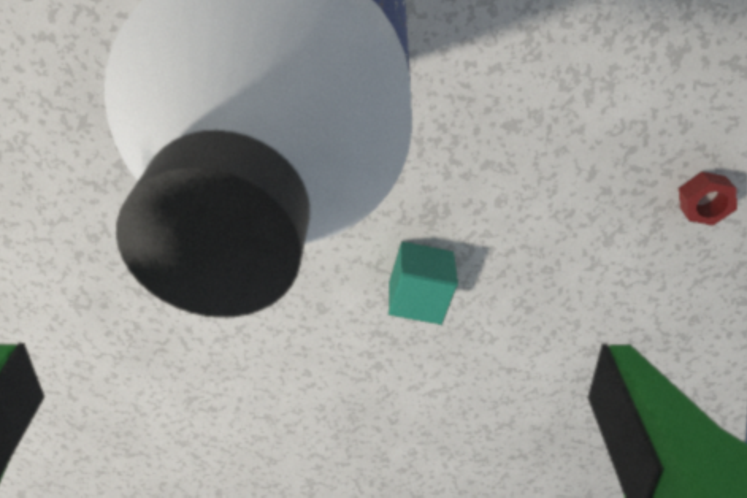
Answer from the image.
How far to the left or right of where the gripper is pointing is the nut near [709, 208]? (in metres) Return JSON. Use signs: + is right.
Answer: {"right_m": 0.155}
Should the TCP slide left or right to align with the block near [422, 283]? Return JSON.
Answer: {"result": "right"}
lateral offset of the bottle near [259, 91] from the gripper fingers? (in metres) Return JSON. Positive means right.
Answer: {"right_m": -0.009}
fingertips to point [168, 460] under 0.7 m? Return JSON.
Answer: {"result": true}
